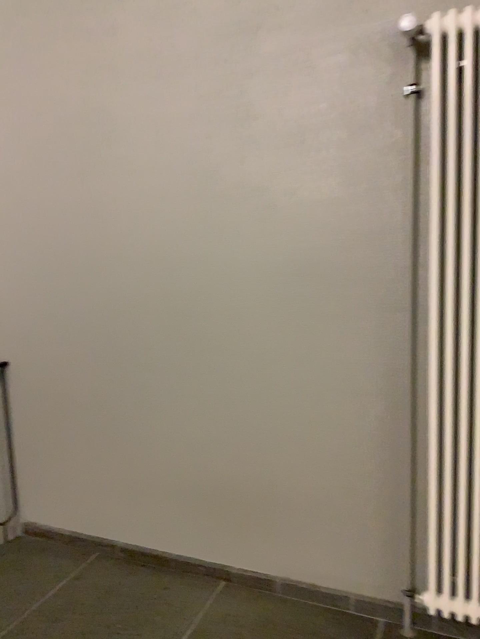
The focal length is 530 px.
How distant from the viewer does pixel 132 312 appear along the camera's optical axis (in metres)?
2.36

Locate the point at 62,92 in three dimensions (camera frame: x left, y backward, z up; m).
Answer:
(0.78, -2.36, 0.98)

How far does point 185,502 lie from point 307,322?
3.34 ft

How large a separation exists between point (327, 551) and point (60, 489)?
1.38m

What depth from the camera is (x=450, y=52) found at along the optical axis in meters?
1.61

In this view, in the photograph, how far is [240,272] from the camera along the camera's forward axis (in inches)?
83.7

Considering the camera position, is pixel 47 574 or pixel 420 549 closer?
pixel 420 549

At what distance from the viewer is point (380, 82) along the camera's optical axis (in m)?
1.81

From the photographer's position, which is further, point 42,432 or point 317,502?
point 42,432

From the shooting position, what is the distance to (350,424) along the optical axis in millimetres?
2020

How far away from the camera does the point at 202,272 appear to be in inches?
86.3

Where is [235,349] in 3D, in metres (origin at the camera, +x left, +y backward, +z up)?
(0.02, -2.18, -0.15)

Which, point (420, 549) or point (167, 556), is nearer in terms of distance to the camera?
point (420, 549)

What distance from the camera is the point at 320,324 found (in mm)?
2018

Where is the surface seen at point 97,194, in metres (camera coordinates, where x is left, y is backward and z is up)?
(0.63, -2.35, 0.52)

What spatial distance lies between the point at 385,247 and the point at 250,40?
922 millimetres

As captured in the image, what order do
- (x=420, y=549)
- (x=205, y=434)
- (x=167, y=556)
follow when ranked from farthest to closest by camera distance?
(x=167, y=556)
(x=205, y=434)
(x=420, y=549)

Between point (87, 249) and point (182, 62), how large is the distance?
902mm

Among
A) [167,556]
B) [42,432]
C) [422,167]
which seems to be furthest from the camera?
[42,432]

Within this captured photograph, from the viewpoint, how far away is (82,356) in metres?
2.52

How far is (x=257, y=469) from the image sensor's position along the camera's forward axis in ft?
7.24

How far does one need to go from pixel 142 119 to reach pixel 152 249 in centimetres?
54

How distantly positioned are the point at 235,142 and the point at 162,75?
43 cm
